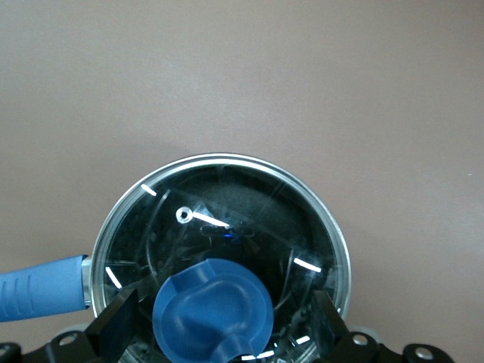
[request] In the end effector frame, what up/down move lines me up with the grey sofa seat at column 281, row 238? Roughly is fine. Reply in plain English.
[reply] I'd need a view that shows the grey sofa seat, and this one doesn't.
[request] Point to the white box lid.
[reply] There isn't a white box lid in this view.
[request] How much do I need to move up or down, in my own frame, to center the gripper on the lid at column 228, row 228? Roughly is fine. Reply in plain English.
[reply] Moving 3 cm up aligns it.
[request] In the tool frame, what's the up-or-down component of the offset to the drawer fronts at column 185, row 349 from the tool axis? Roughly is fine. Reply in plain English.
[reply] I don't see any drawer fronts in this image.
